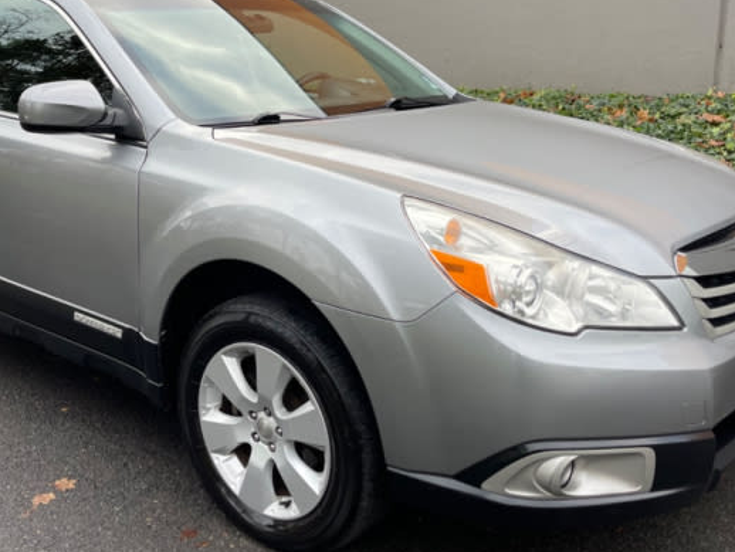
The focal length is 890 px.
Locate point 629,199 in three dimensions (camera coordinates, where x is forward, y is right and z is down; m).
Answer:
(2.52, 0.72, -0.21)

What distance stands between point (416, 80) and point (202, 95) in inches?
47.0

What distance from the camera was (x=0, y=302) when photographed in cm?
344

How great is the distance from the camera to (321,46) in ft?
12.0

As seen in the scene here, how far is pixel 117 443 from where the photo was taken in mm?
3444

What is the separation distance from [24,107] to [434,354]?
155 cm

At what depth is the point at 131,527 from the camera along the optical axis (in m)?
2.88

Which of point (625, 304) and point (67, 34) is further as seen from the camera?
point (67, 34)

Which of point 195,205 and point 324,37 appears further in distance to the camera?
point 324,37

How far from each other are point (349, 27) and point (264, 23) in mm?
623

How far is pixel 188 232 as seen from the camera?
2.68 metres

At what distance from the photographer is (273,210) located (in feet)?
8.18

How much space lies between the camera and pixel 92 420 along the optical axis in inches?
143

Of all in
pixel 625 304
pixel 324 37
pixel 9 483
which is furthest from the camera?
pixel 324 37

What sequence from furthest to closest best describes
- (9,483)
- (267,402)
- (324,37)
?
(324,37), (9,483), (267,402)

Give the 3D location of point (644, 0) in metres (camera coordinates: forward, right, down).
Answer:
(8.16, 2.49, -2.48)

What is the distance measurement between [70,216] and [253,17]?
3.67 feet

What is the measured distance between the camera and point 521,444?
2177mm

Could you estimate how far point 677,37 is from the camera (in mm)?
8094

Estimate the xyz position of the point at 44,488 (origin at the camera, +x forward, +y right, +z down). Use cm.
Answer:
(310, -115, 76)

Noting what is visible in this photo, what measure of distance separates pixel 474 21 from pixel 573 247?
7551mm

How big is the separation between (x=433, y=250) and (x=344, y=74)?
153cm
